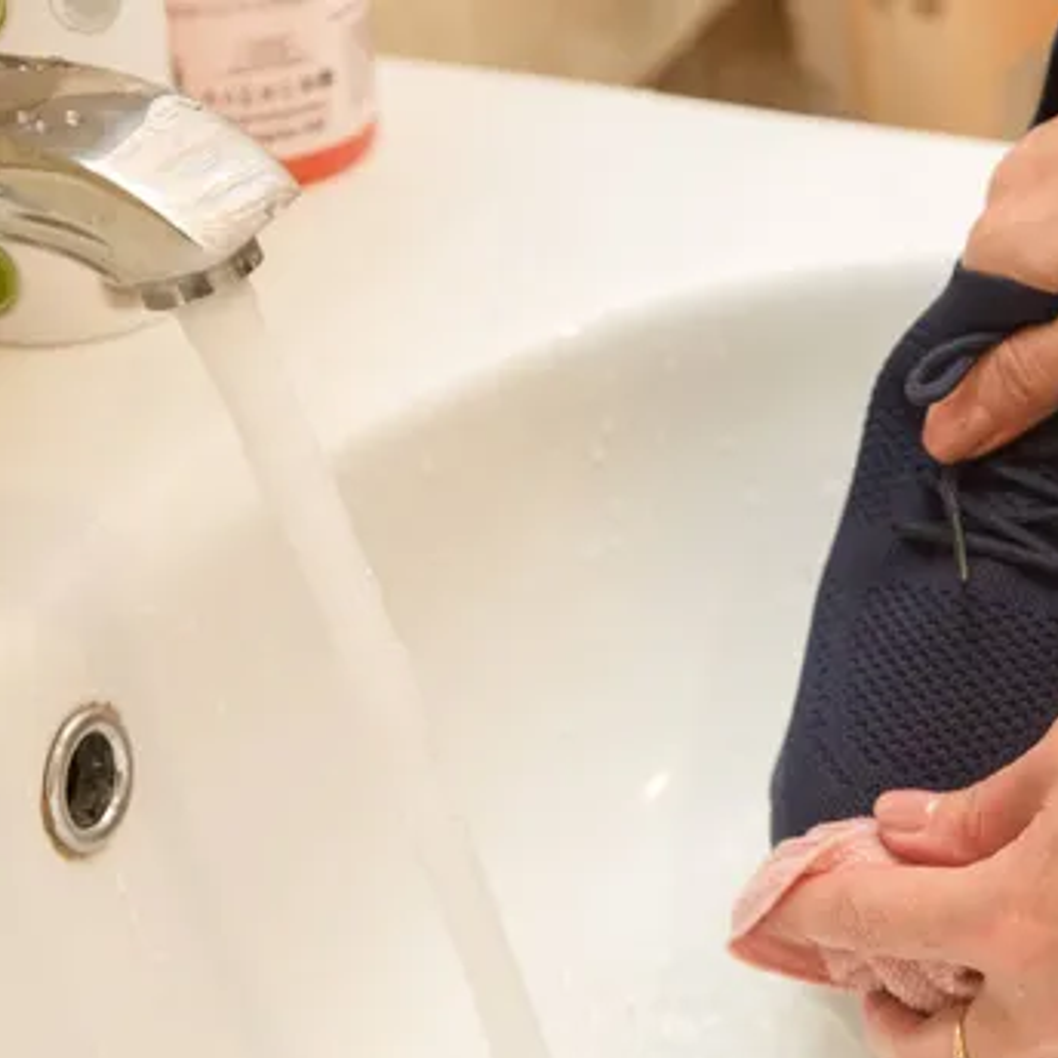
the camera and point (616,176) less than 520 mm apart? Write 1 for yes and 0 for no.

0

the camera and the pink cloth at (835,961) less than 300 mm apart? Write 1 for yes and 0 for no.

0

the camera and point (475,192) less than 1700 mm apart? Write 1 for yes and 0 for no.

1

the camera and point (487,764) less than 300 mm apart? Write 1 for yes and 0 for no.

0

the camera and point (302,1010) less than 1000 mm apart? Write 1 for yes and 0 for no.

1

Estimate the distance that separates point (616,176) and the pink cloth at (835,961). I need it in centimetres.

It's about 25.7 cm.

